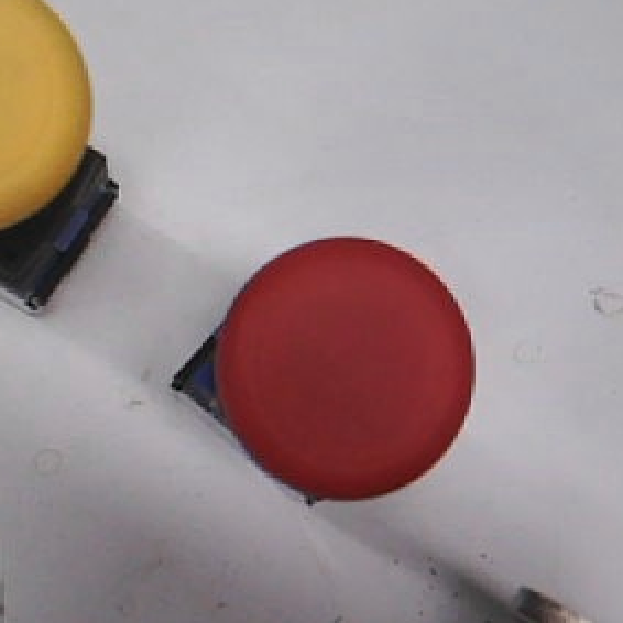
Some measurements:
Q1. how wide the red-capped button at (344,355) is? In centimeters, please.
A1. 3.8 cm

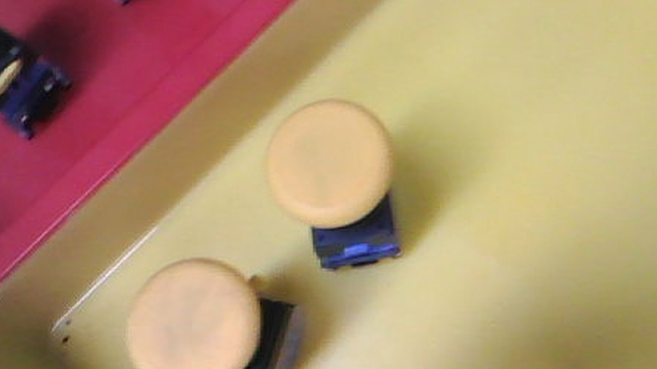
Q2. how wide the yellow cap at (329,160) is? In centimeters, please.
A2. 3.6 cm

